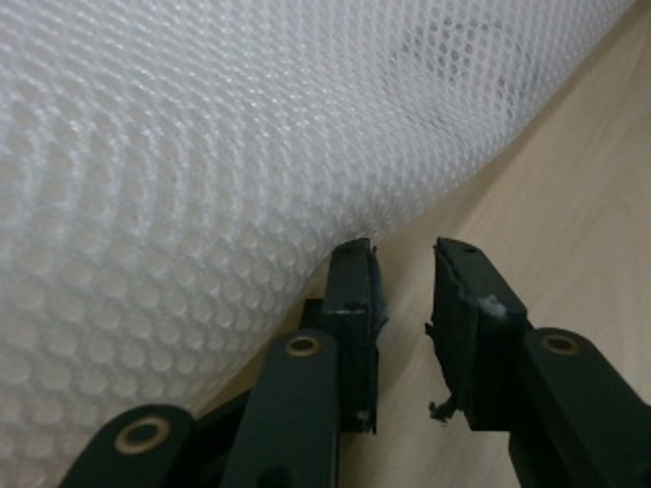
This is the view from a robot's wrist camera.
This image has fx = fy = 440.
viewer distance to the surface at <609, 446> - 4.6 centimeters
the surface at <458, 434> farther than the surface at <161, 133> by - 2.8 centimeters
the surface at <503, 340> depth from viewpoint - 7.0 centimeters
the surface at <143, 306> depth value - 7.5 centimeters
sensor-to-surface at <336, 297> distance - 7.7 centimeters
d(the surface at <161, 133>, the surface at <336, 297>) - 4.2 centimeters
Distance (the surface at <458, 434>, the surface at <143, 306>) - 8.1 centimeters
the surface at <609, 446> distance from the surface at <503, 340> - 2.5 centimeters
